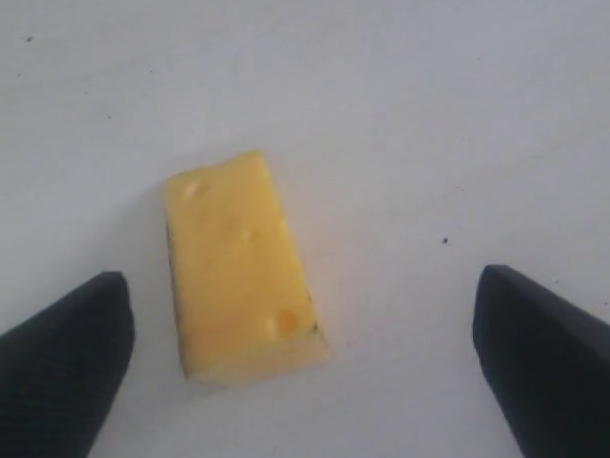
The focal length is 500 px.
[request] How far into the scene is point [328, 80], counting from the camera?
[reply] About 0.172 meters.
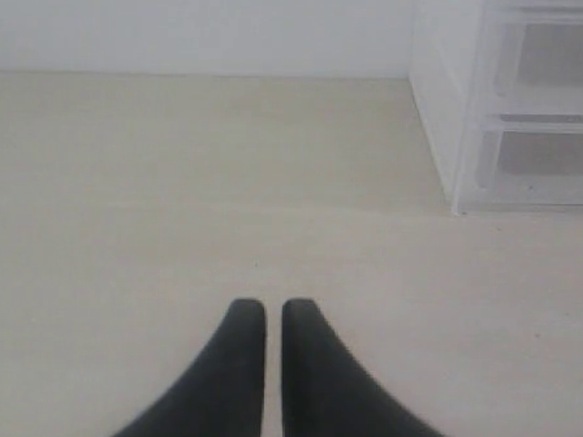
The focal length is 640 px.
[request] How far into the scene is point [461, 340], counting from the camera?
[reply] About 0.370 meters.
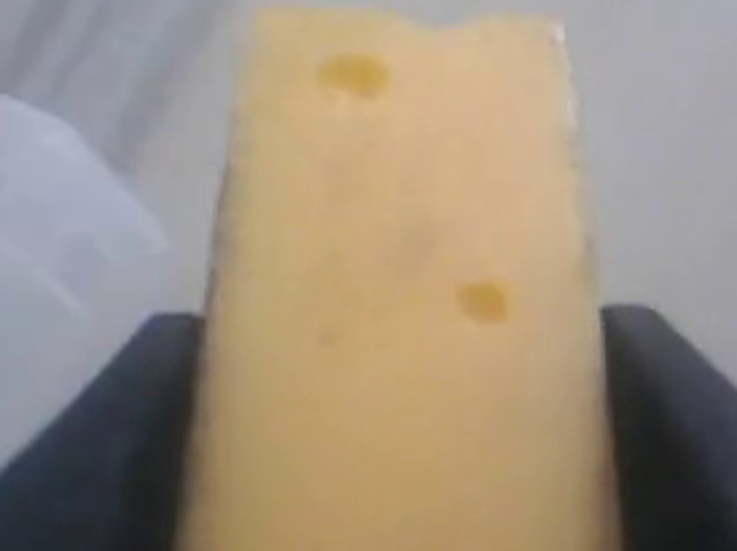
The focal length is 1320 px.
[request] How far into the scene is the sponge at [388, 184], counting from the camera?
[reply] About 0.117 meters.
